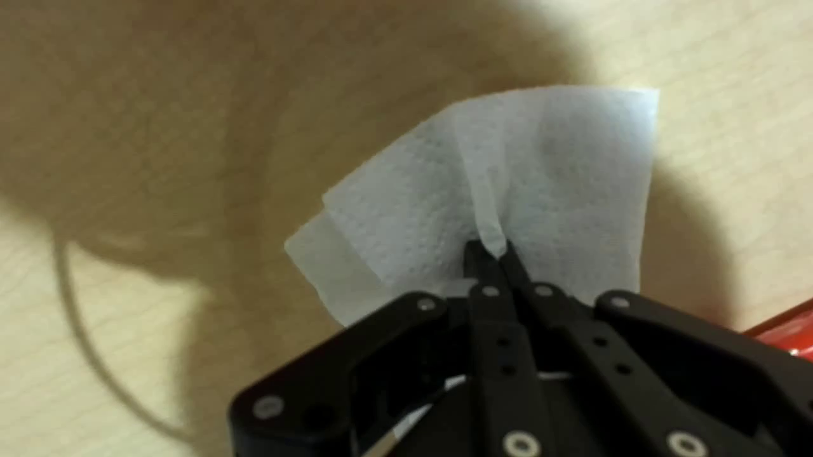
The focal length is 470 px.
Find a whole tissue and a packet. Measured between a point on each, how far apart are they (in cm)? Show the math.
Whole tissue: pixel (578, 171), depth ≈ 16.2 cm
Packet: pixel (787, 332), depth ≈ 17.3 cm
Offset across the image ≈ 10.0 cm
Depth offset = 17.3 − 16.2 = 1.1 cm
Distance = √(offset across the image² + depth offset²) = √(10.0² + 1.1²) = 10.1 cm
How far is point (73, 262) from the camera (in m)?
0.17
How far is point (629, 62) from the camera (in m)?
0.15
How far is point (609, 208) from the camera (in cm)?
16.3
